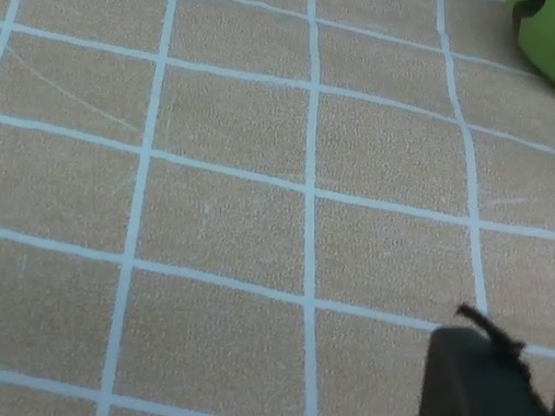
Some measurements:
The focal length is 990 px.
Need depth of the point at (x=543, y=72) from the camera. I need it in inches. 13.4
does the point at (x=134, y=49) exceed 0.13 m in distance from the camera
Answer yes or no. Yes.
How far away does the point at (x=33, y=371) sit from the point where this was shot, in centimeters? 21.7
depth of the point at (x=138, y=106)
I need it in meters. 0.282
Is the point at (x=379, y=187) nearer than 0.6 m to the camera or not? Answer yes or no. Yes.
